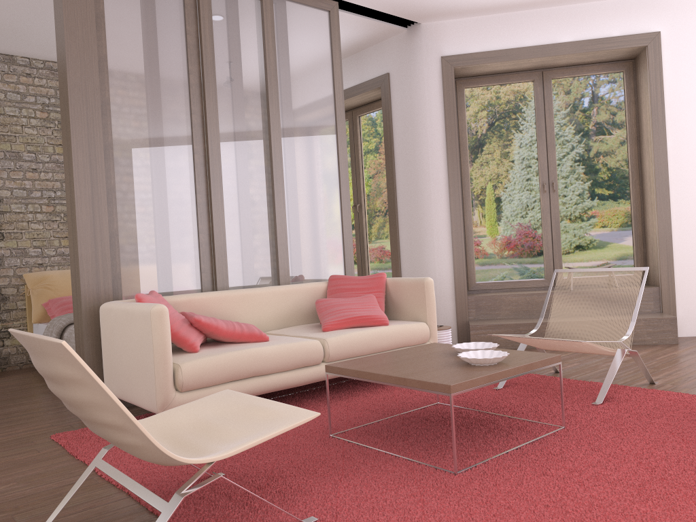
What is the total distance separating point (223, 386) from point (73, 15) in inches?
102

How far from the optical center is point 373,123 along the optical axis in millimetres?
7154

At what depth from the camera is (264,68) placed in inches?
194

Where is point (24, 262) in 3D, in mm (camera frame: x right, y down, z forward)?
(-3356, 11, 6246)

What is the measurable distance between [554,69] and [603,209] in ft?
5.01

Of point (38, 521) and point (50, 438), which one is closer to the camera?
point (38, 521)

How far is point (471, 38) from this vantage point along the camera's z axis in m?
5.97

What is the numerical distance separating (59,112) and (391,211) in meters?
3.74

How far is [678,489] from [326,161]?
375 cm

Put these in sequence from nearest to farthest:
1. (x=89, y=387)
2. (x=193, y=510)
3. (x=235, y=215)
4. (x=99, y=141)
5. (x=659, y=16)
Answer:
(x=89, y=387)
(x=193, y=510)
(x=99, y=141)
(x=235, y=215)
(x=659, y=16)

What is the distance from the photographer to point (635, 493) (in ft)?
7.22

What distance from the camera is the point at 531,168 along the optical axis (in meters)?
6.25

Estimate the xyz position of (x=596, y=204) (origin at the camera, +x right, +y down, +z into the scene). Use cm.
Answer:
(253, -57, 615)

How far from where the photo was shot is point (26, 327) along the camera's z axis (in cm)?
624

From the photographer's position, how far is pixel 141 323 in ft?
10.7

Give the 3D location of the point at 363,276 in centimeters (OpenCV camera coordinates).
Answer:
(12, 13, 484)

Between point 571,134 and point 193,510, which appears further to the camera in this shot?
point 571,134

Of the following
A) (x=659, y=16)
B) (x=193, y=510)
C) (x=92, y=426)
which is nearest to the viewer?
(x=92, y=426)

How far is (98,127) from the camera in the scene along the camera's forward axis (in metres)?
3.99

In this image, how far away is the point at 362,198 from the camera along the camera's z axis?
24.1 feet

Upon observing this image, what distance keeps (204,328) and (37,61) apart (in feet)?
14.5

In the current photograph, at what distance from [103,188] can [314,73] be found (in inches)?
83.4

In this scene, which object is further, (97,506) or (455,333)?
(455,333)
